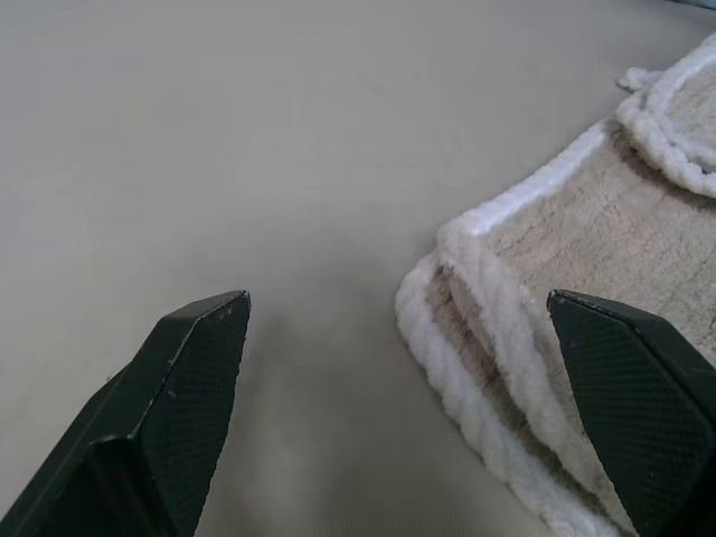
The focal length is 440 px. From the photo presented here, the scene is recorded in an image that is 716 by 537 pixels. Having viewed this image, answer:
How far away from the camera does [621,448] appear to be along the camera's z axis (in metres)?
0.074

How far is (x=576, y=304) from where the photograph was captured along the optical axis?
9.0cm

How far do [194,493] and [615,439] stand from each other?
71mm

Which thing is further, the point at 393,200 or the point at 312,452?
the point at 393,200

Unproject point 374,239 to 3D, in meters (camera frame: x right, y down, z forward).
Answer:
(0.005, -0.010, 0.152)

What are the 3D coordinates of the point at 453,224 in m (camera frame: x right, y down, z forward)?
(0.030, -0.014, 0.140)

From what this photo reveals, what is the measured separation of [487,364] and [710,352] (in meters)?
0.064

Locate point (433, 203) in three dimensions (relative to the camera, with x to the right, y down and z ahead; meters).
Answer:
(0.028, -0.025, 0.166)

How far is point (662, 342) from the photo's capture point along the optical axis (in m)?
0.068

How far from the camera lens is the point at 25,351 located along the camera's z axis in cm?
12.1

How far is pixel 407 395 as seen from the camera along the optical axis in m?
0.117

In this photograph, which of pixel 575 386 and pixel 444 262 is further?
pixel 444 262

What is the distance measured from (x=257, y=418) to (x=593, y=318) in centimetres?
8.2

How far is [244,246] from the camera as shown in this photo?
0.486 feet

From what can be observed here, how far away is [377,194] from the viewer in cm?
16.9

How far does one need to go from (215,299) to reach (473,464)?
0.073 meters

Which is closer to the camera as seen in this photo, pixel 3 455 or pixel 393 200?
pixel 3 455

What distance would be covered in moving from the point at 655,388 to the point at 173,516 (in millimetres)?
73

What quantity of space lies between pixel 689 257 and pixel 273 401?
143 mm

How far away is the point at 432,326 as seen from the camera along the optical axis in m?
0.123

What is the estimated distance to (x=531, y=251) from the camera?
139 millimetres
